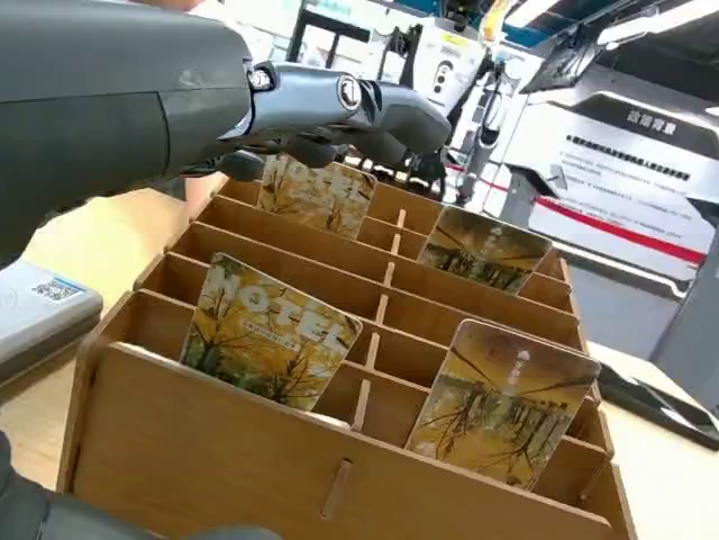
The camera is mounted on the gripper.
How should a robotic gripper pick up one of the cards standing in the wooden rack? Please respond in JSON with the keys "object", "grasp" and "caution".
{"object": "card in the wooden rack", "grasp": "pinch the exposed upper part across its two flat faces and lift it along the direction of its slot", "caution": "use light force to avoid bending the card and avoid striking the wooden dividers"}
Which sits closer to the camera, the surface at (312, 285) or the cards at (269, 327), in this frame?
The cards at (269, 327) is the nearer one.
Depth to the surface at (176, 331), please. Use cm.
Roughly 17.2cm from the viewpoint.
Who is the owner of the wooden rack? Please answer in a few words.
The photo cannot show that.
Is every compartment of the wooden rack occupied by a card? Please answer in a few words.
No, some are empty.
